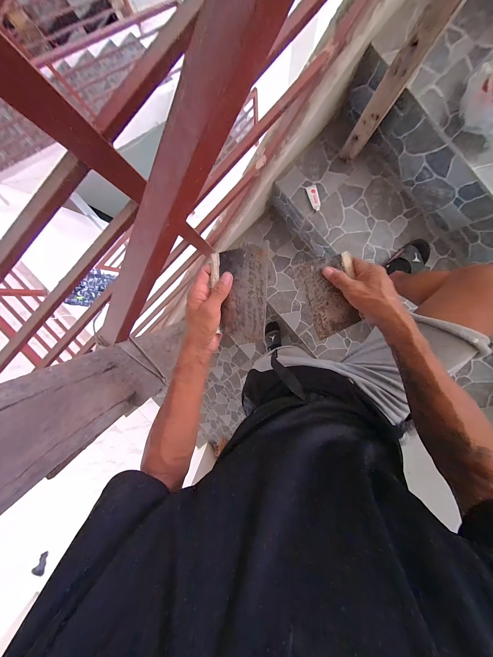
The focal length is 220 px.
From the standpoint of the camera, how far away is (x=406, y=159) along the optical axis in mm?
704

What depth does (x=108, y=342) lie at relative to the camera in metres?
0.54

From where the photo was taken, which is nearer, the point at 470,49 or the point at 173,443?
the point at 173,443

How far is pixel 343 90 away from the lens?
2.101ft

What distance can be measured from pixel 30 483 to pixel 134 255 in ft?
1.10

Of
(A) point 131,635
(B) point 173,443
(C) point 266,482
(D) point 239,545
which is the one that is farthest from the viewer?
(B) point 173,443

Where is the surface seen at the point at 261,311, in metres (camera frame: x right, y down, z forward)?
(0.021, -0.025, 0.306)

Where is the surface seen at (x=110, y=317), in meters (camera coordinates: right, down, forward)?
(-0.319, -0.027, 0.512)

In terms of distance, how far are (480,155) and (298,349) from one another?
2.388 feet

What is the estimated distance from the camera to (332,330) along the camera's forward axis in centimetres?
38.9

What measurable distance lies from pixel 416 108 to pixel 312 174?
1.016 feet

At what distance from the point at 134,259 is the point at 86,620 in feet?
1.38

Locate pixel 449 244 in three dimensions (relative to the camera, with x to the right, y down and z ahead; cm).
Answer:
(72.6, -29.9, 77.6)

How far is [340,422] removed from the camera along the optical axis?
34.2cm

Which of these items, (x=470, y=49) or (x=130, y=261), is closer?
(x=130, y=261)

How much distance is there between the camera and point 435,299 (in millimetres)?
440

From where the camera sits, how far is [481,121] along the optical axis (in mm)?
521

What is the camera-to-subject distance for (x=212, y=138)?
0.26 m

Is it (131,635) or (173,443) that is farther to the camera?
(173,443)

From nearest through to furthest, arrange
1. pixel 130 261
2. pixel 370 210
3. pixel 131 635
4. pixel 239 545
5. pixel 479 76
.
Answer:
pixel 131 635 → pixel 239 545 → pixel 130 261 → pixel 479 76 → pixel 370 210

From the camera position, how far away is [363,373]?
18.56 inches

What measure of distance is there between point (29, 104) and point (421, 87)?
850 mm

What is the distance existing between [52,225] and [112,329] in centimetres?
226.4
